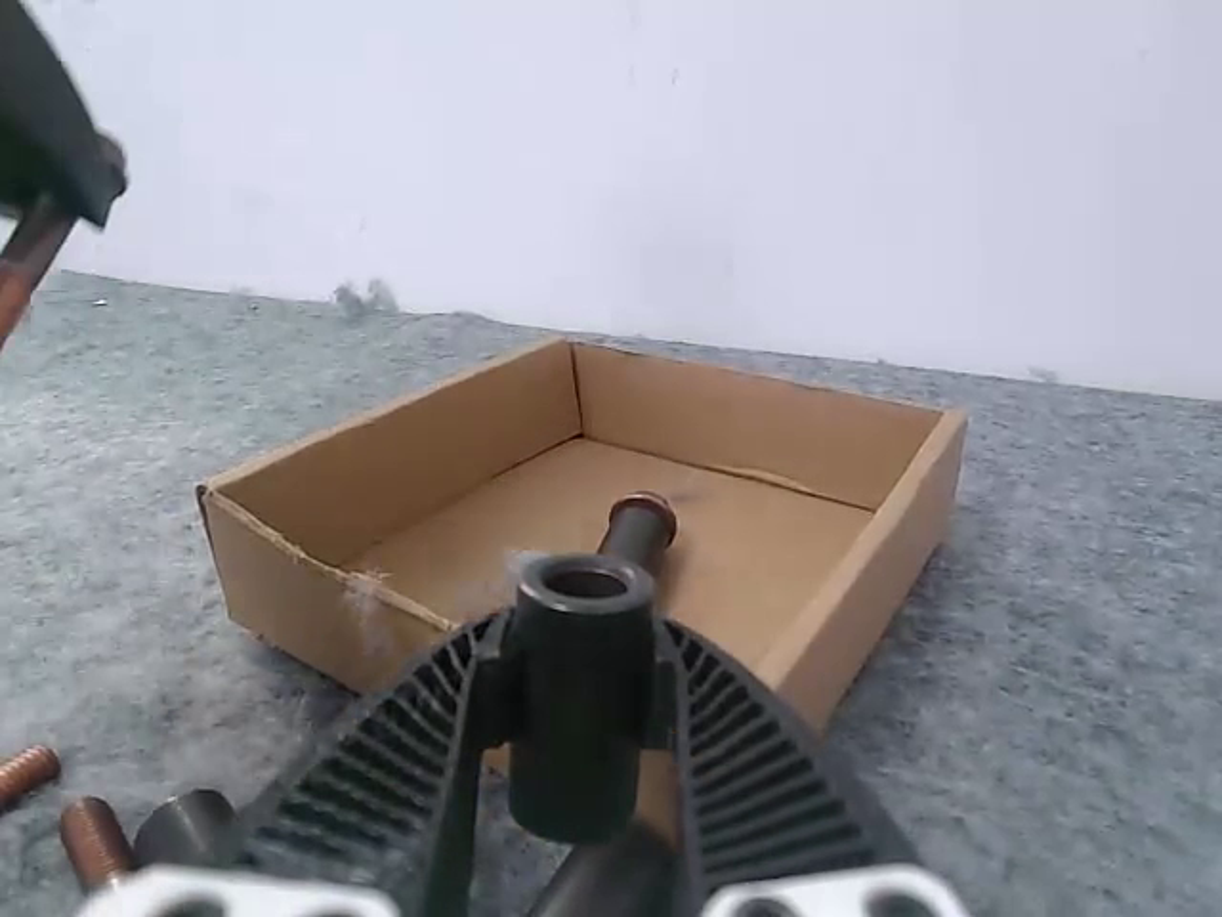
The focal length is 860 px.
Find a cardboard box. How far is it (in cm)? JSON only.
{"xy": [289, 554], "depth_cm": 19.1}
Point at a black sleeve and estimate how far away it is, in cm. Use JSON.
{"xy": [579, 734], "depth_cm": 10.9}
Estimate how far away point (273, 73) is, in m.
0.450
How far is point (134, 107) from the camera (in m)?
0.495
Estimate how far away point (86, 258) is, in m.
0.565
